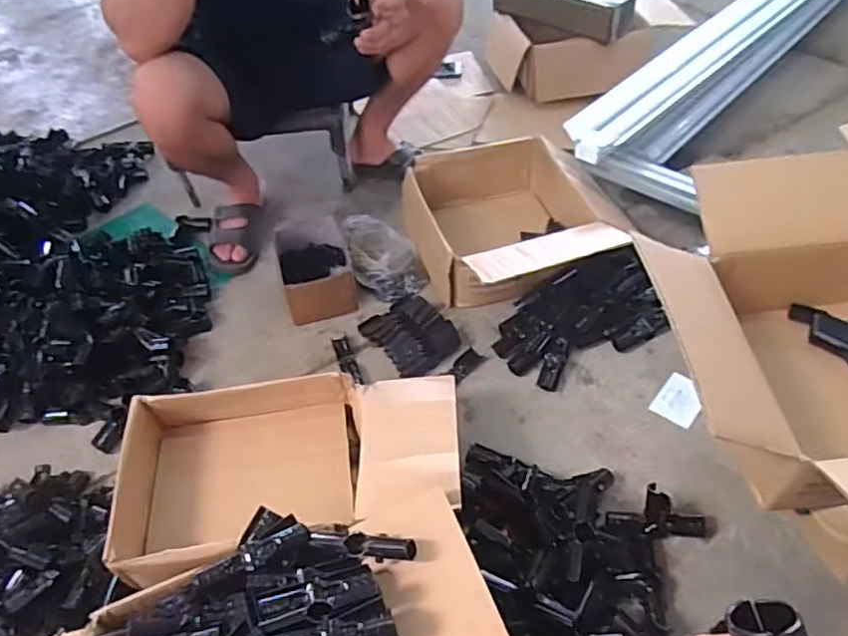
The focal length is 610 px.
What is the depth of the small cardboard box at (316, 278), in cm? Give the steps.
Endpoints: (301, 219), (327, 320)
Physical size ≈ 21.0 cm
Apparent size = √((327 - 301)² + (320 - 219)²) = 104 px
Distance = focal length · physical size / apparent size = 610 · 21.0 / 104 = 123.2 cm
